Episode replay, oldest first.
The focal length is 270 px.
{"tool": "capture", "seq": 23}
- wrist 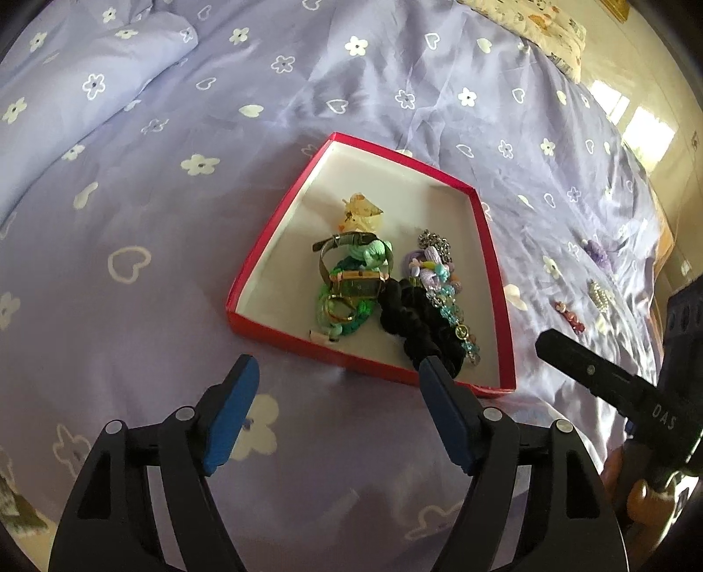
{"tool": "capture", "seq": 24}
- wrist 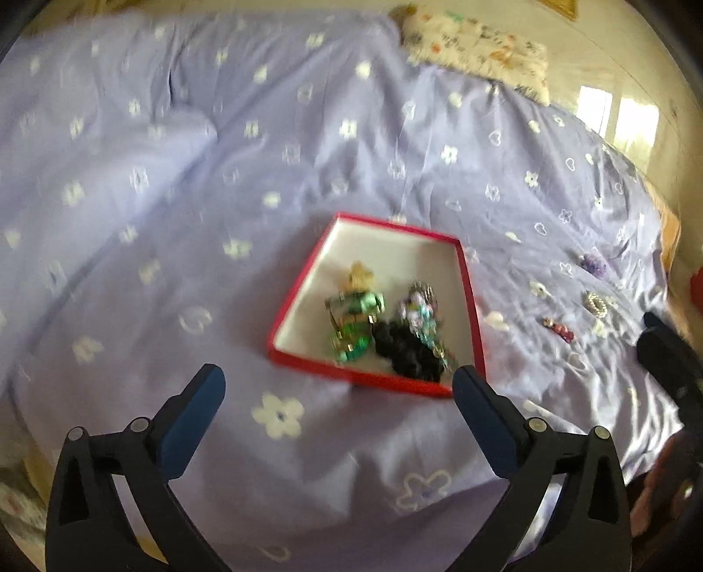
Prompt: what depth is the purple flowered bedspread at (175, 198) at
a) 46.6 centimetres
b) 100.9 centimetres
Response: a

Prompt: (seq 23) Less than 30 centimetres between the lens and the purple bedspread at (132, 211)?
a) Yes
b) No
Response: a

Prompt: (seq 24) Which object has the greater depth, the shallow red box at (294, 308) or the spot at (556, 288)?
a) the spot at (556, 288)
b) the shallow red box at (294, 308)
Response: a

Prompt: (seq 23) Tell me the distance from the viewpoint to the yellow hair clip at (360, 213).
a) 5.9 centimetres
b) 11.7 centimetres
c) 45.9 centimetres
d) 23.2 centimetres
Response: d

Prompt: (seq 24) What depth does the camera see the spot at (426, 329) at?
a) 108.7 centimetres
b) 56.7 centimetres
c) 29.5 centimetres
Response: c

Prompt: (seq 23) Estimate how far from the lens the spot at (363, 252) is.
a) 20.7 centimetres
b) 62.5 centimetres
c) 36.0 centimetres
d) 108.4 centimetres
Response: a

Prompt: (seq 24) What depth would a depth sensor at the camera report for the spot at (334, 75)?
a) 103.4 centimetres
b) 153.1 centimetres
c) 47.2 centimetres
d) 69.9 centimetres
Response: c

